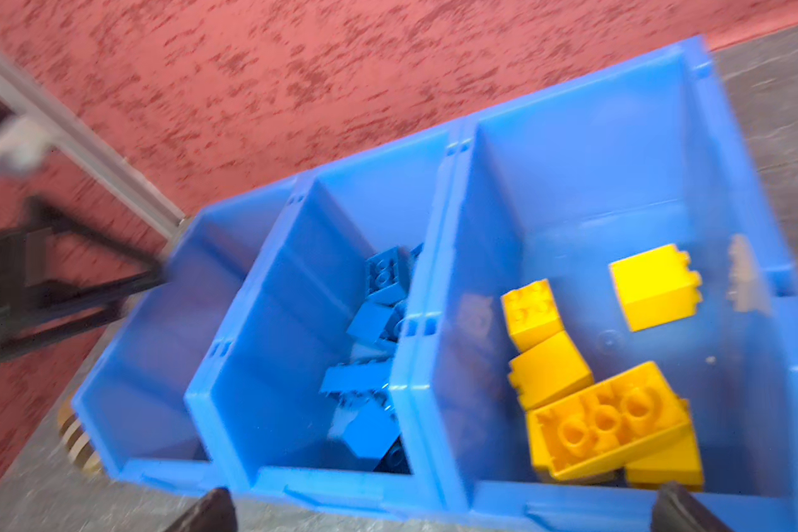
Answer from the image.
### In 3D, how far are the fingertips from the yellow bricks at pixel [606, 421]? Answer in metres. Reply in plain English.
My estimate: 0.137 m.

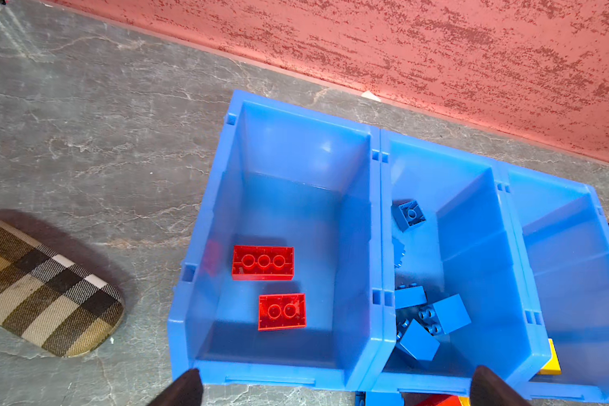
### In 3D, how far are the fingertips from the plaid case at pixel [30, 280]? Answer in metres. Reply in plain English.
My estimate: 0.286 m.

